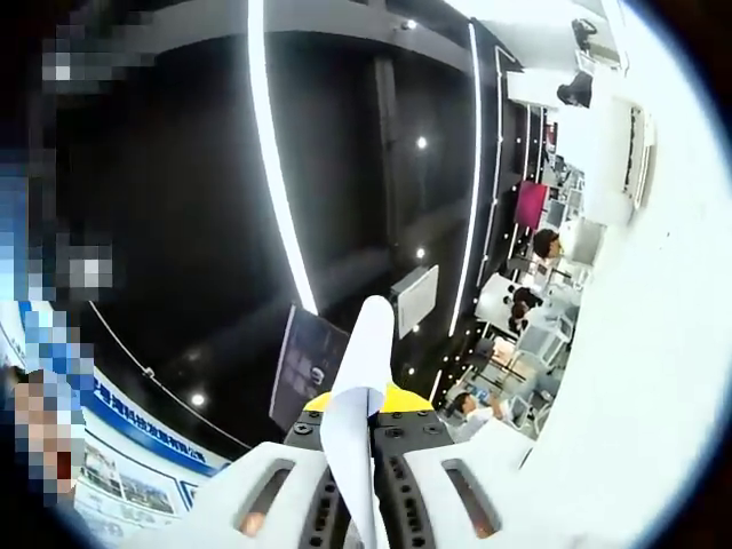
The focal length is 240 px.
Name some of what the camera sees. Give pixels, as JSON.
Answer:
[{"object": "papers", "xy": [363, 378]}]

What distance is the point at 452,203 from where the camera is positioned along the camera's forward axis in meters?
3.531

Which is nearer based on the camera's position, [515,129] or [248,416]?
[248,416]

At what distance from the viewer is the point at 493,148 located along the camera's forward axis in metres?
3.755

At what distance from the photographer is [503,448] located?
1.275 meters

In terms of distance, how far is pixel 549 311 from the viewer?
2.200 meters

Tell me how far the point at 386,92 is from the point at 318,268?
2.122m

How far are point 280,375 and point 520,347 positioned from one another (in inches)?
98.10

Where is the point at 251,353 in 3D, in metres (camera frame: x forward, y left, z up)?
(2.310, 1.251, -0.821)

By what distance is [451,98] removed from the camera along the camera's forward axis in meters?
2.649

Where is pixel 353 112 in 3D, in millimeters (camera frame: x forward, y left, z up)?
(2003, 127, 1659)

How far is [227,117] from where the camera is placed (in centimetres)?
132.1

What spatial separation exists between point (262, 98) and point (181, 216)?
1070mm

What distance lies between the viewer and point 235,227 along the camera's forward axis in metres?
1.778

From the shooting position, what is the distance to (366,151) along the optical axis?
2282 millimetres

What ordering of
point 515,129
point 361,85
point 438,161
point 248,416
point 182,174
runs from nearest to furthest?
point 182,174 < point 361,85 < point 248,416 < point 438,161 < point 515,129

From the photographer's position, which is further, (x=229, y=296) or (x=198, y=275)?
(x=229, y=296)

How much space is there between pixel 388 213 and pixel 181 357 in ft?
9.173
